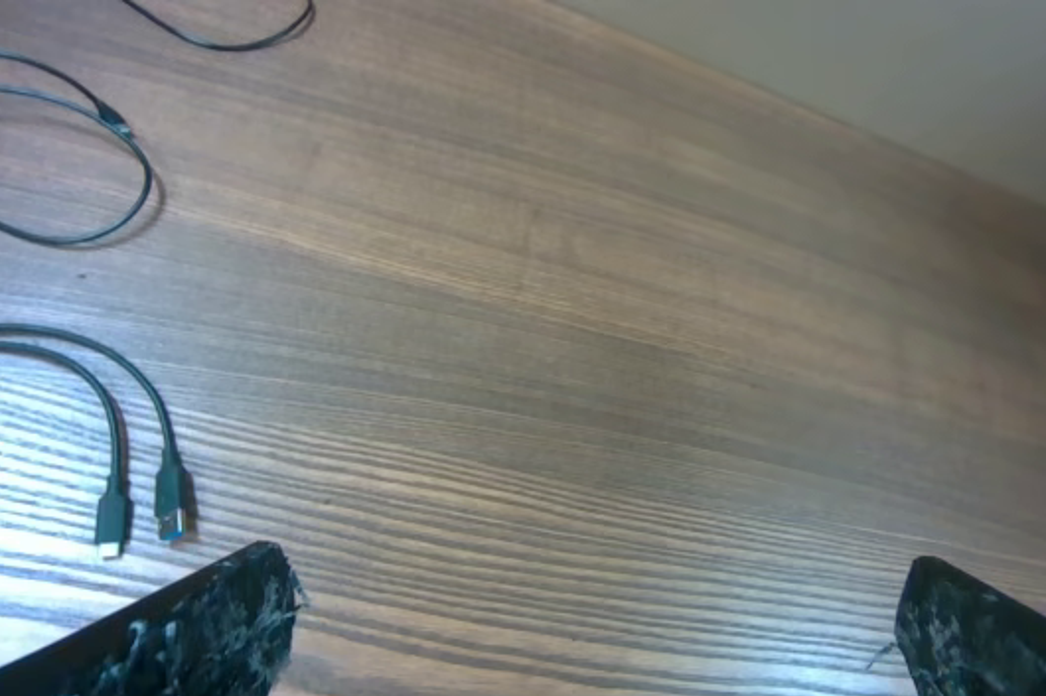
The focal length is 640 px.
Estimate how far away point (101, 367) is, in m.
0.35
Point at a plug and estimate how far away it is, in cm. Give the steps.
Pixel: (115, 505)
Edge pixels: (111, 489), (111, 558)
Apparent size = 558 − 489 = 69 px
Physical size ≈ 3.4 cm
Depth = focal length × physical size / apparent size = 640 × 3.4 / 69 = 31.5 cm
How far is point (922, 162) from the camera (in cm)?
79.5
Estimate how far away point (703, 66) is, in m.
0.70
